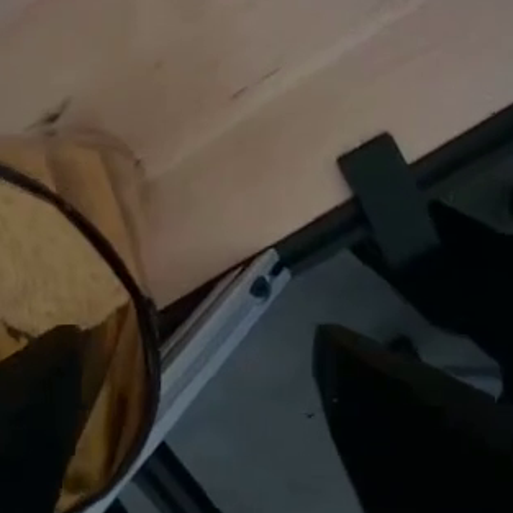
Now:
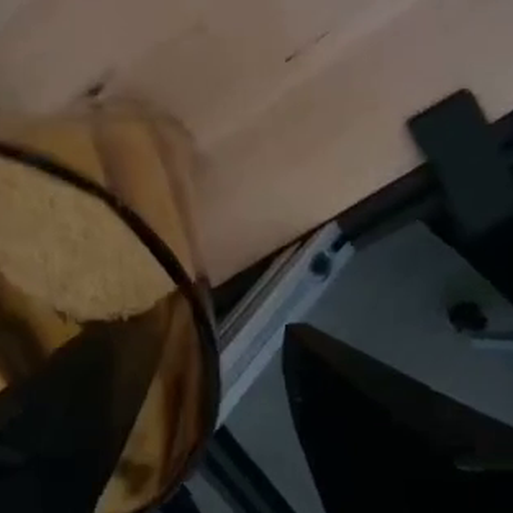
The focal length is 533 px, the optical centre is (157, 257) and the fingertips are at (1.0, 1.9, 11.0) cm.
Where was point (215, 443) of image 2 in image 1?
[155, 458]
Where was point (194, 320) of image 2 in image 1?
[141, 333]
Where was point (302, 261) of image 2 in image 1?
[243, 285]
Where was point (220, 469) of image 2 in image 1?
[158, 483]
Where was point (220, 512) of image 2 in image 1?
out of view
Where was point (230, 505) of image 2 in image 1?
out of view
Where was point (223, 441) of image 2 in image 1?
[163, 457]
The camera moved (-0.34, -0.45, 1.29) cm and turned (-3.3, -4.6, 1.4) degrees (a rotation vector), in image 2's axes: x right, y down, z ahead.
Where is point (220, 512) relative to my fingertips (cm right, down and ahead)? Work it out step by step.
Same point in image 1: out of view, so can't triangulate
Estimated depth ~ 30.6 cm
Right of the camera ~ 3.6 cm
Down from the camera ~ 14.8 cm
Offset = (right, down, depth) - fingertips = (3.6, 14.8, 30.6) - (1.0, 1.9, 11.0) = (2.6, 12.9, 19.6) cm
Between the fingers? no
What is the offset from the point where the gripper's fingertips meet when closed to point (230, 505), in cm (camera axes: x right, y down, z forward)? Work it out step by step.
Same point in image 1: out of view, so can't triangulate
Estimated depth ~ 30.3 cm
Right of the camera = (x - centre x) * depth / focal length = (230 - 157) * 30.3 / 533 = 4.1 cm
Down from the camera = (y - centre y) * depth / focal length = (505 - 257) * 30.3 / 533 = 14.1 cm
Offset = (right, down, depth) - fingertips = (4.1, 14.1, 30.3) - (1.0, 1.9, 11.0) = (3.1, 12.2, 19.3) cm
Between the fingers? no
